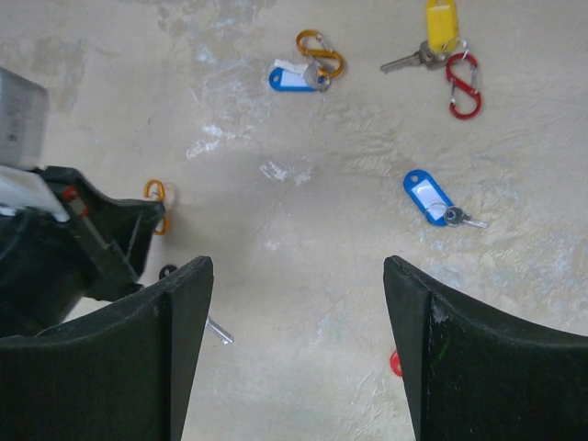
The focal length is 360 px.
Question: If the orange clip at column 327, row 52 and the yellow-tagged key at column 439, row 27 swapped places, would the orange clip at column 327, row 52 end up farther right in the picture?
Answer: Yes.

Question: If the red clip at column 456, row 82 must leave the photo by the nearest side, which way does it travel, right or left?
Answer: Right.

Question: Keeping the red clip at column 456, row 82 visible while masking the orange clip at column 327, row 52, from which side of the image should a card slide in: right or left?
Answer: Left.

